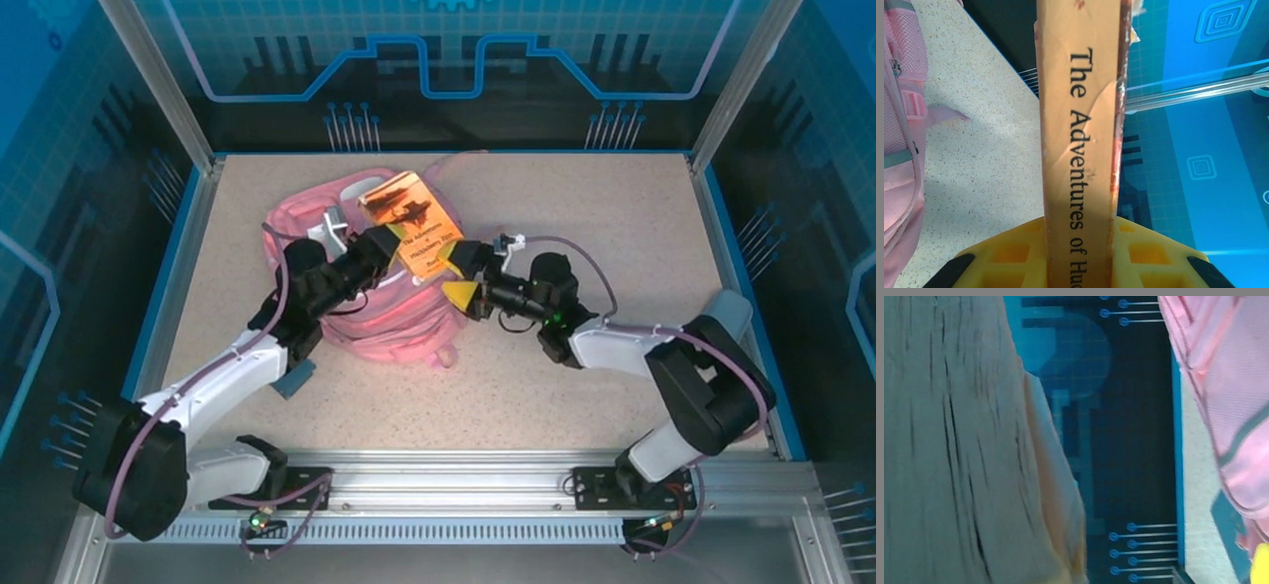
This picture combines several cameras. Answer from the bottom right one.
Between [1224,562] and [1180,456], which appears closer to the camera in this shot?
[1224,562]

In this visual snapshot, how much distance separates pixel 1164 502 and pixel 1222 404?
1.519ft

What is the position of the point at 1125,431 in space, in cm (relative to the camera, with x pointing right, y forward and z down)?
(10.1, 70.3, -1.8)

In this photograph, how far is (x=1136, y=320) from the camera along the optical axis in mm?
692

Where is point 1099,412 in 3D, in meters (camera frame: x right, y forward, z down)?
(0.049, 0.701, -0.058)

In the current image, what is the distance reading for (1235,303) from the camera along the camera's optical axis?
0.262 m

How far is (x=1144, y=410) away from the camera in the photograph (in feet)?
2.300

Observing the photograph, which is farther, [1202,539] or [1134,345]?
[1134,345]

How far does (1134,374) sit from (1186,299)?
0.332m

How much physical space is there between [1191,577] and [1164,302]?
46.9 cm

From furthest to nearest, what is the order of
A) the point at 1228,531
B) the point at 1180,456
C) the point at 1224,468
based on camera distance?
the point at 1180,456
the point at 1228,531
the point at 1224,468

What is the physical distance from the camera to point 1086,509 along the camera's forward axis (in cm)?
70.9

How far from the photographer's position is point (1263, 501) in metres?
0.223

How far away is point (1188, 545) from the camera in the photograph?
61.1 cm

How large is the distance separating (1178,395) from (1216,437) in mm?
396

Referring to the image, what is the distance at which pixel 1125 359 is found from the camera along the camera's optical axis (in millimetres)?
696

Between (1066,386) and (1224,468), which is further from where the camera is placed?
(1066,386)

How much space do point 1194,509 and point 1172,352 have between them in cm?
32.1

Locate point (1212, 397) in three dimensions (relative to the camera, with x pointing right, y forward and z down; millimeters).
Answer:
(121, 295, -38)

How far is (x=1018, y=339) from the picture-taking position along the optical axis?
696mm

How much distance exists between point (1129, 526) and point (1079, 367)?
0.350 metres

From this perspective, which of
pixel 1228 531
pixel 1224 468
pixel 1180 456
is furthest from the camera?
pixel 1180 456

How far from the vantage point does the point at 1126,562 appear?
2.334 ft
